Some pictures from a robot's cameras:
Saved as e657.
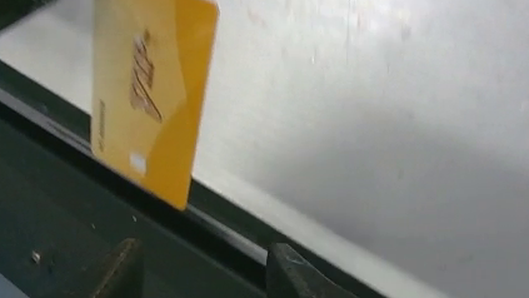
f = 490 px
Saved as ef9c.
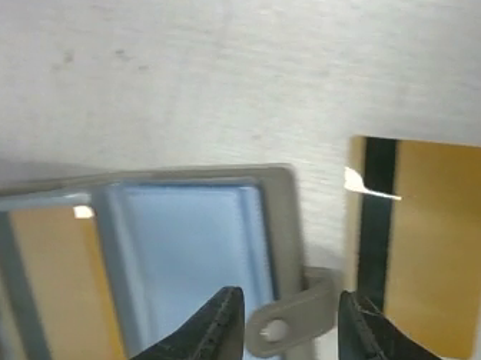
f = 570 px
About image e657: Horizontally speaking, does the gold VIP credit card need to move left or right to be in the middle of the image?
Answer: Right.
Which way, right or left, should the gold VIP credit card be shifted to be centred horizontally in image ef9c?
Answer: Left.
